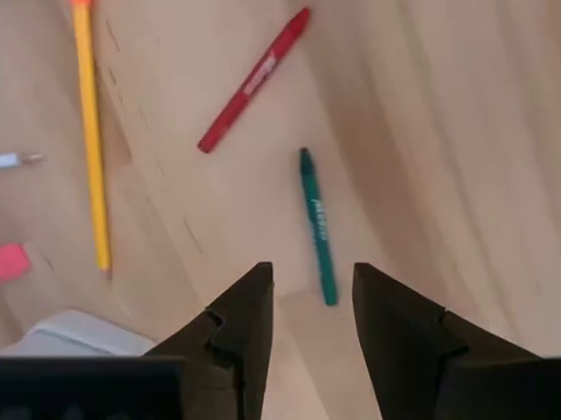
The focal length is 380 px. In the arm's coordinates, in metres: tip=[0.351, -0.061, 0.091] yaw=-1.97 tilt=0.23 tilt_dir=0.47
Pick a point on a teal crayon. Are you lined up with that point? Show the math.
Teal crayon: pixel (313, 203)
Spot straight below the gripper: (334, 209)
Gap right in the picture ≈ -0.010 m
Gap up in the picture ≈ 0.003 m
Picture right, in the arm's axes = (cos(yaw), sin(yaw)) = (cos(-1.97), sin(-1.97)) = (-0.389, -0.921)
Picture up, in the arm's axes = (-sin(yaw), cos(yaw)) = (0.921, -0.389)
Move = gap right × picture right + gap up × picture up = -0.010 × (-0.389, -0.921) + 0.003 × (0.921, -0.389) = (0.007, 0.008) m
Goal = tip + move = (0.351, -0.061) + (0.007, 0.008) = (0.358, -0.053) m
Distance to move = √(0.007² + 0.008²) = 0.011 m
Lined up (within 0.02 m)? 0.011 < 0.02, so yes
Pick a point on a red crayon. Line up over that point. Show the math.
Red crayon: pixel (282, 44)
Spot straight below the gripper: (334, 209)
Gap right in the picture ≈ -0.027 m
Gap up in the picture ≈ 0.083 m
Picture right, in the arm's axes = (cos(yaw), sin(yaw)) = (cos(-1.97), sin(-1.97)) = (-0.389, -0.921)
Picture up, in the arm's axes = (-sin(yaw), cos(yaw)) = (0.921, -0.389)
Move = gap right × picture right + gap up × picture up = -0.027 × (-0.389, -0.921) + 0.083 × (0.921, -0.389) = (0.087, -0.007) m
Goal = tip + move = (0.351, -0.061) + (0.087, -0.007) = (0.438, -0.068) m
Distance to move = √(0.087² + (-0.007)²) = 0.087 m
Lined up before moving (within 0.02 m)? 0.087 ≥ 0.02, so no
